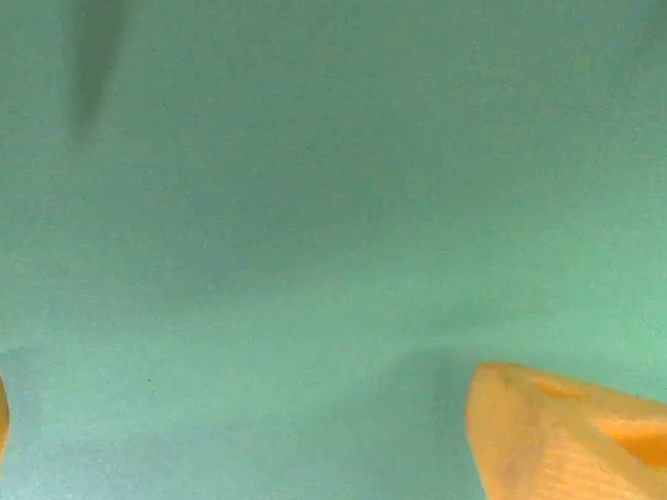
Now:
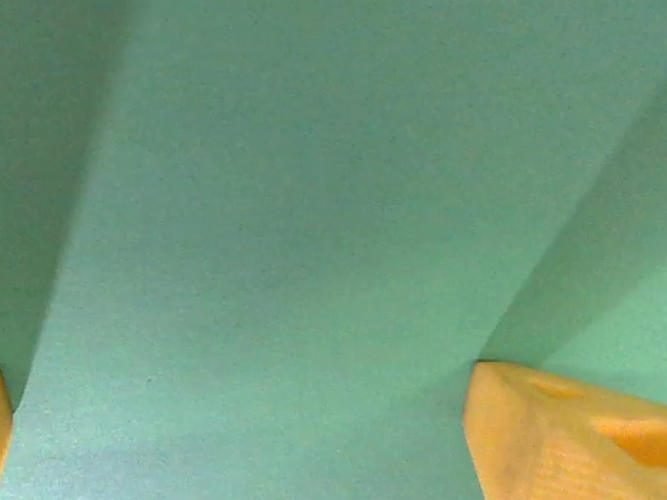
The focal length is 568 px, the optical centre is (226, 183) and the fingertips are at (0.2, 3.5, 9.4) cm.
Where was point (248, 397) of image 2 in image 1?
[237, 384]
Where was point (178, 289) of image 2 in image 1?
[172, 280]
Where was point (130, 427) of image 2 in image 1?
[128, 418]
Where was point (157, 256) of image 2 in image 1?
[151, 250]
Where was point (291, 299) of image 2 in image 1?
[275, 286]
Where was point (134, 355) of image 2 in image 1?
[130, 347]
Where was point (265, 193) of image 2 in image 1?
[256, 186]
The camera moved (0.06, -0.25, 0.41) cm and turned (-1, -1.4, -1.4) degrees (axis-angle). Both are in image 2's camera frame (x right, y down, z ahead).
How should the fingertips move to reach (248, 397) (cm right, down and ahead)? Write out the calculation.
Match in image 1: (237, 384)
Lens distortion: small
With the camera's turn undone = (237, 384) rotated by (1, 1.4, 1.4) degrees = (246, 373)
Parallax in y = 373 - 397 = -24 px
Pixels from centre = 373 - 183 = 190 px
Depth = (focal length * move down - pixels from centre * move ahead) / parallax = (568 * (-0.25) - 190 * 0.41) / (-24) = (-142 - 77.9) / (-24) = -219.9 / (-24) = 9.2 cm
Right of the camera = (x - centre x) * depth / focal length = (248 - 226) * 9.2 / 568 = 0.4 cm
Down from the camera = (y - centre y) * depth / focal length = (397 - 183) * 9.2 / 568 = 3.5 cm
From the fingertips = (right, down, depth) - fingertips = (0.4, 3.5, 9.2) - (0.2, 3.5, 9.4) = (0.2, 0.0, -0.2) cm
Between the fingers? yes
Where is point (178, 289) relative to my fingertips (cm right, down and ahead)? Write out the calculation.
Match in image 1: (172, 280)
Lens distortion: small
With the camera's turn undone = (172, 280) rotated by (1, 1.4, 1.4) degrees = (184, 268)
Parallax in y = 268 - 289 = -21 px
Pixels from centre = 268 - 183 = 85 px
Depth = (focal length * move down - pixels from centre * move ahead) / parallax = (568 * (-0.25) - 85 * 0.41) / (-21) = (-142 - 34.85) / (-21) = -176.85 / (-21) = 8.4 cm
Right of the camera = (x - centre x) * depth / focal length = (178 - 226) * 8.4 / 568 = -0.7 cm
Down from the camera = (y - centre y) * depth / focal length = (289 - 183) * 8.4 / 568 = 1.6 cm
From the fingertips = (right, down, depth) - fingertips = (-0.7, 1.6, 8.4) - (0.2, 3.5, 9.4) = (-0.9, -1.9, -1.0) cm
Between the fingers? no
